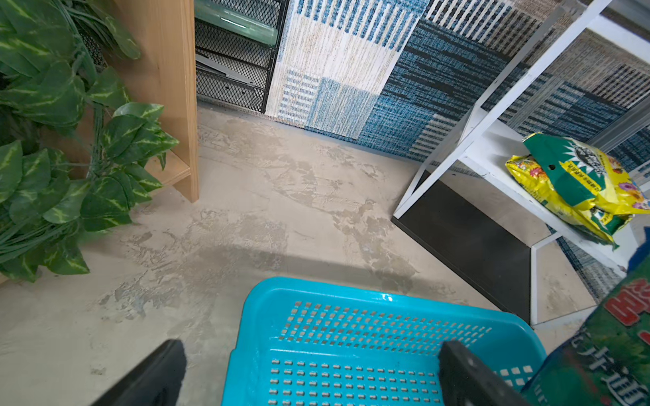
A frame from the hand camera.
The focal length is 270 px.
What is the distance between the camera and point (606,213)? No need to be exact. ~36 cm
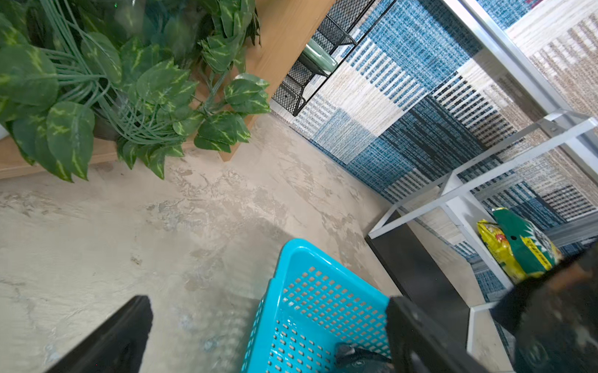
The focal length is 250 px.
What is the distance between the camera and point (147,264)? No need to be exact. ~27 cm
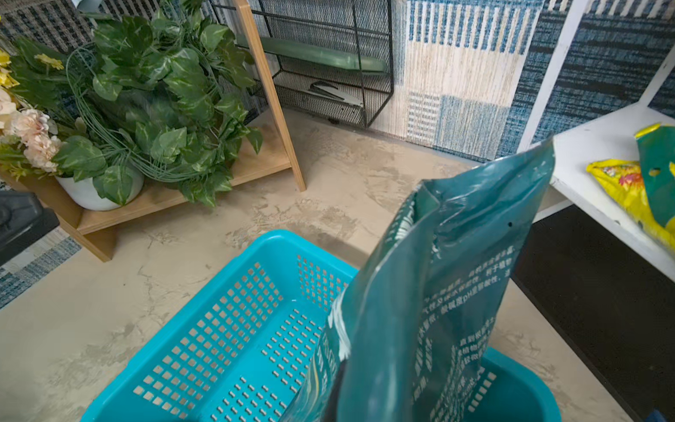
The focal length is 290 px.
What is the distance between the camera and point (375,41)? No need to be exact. ~58 cm
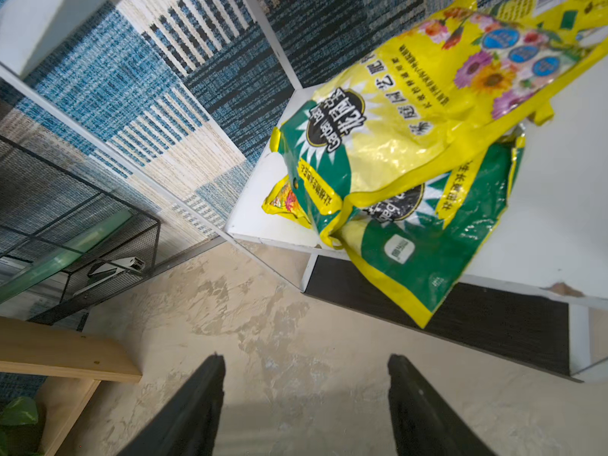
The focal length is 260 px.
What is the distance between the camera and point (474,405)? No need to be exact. ~24 cm
